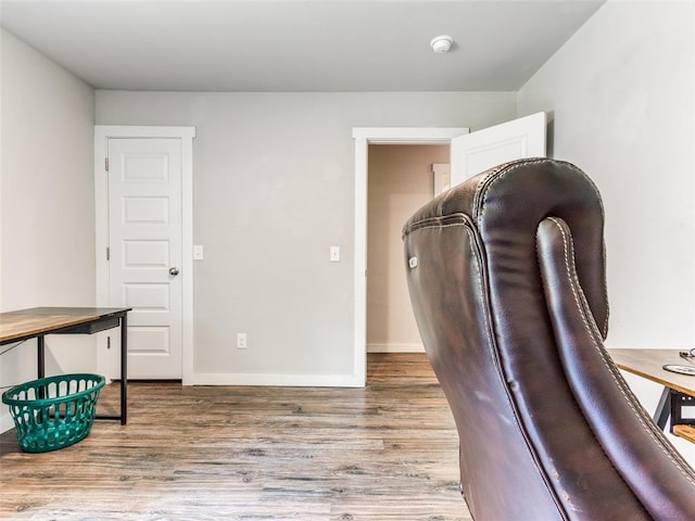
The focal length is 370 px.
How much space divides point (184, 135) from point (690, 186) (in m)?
3.02

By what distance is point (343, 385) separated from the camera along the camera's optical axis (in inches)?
115

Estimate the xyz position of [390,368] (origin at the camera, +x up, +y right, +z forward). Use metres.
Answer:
(-0.99, 0.39, 3.43)

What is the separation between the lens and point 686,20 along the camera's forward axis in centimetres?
138

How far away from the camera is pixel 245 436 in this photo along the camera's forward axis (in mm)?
2094

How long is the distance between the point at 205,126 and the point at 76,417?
2.11 meters

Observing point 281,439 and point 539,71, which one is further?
point 539,71

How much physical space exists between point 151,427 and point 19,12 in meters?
2.35

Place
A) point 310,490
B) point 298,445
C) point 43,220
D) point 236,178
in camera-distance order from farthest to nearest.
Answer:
point 236,178 > point 43,220 > point 298,445 > point 310,490

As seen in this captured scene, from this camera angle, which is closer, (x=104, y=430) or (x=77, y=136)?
(x=104, y=430)

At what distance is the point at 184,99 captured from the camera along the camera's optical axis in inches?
114

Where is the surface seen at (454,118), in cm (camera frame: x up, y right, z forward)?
(110, 83, 290)

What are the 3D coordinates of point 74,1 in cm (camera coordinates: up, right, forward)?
(128, -135, 185)

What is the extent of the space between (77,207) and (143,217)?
0.42m

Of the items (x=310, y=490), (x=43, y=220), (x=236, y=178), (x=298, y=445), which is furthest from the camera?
(x=236, y=178)

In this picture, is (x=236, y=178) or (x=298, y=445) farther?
(x=236, y=178)

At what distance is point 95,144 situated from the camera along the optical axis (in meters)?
2.89

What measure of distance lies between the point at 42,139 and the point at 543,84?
10.7 feet

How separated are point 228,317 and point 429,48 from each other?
7.69 ft

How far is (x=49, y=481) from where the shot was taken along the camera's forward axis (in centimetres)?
168

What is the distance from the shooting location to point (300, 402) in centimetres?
261

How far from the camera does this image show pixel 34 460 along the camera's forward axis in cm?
185

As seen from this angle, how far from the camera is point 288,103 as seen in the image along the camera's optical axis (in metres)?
2.90
